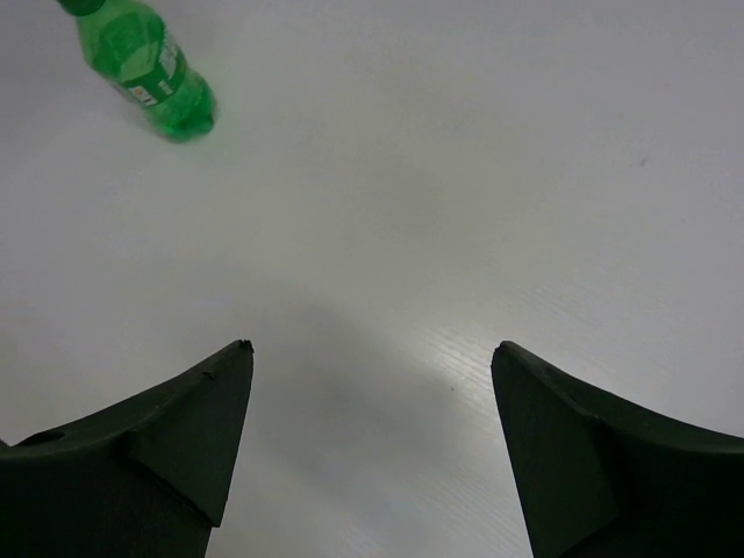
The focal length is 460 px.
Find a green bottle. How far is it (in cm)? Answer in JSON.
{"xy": [128, 43], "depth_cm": 31.6}
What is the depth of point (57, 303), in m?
0.405
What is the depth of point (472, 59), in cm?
41.2
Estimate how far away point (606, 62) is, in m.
0.399
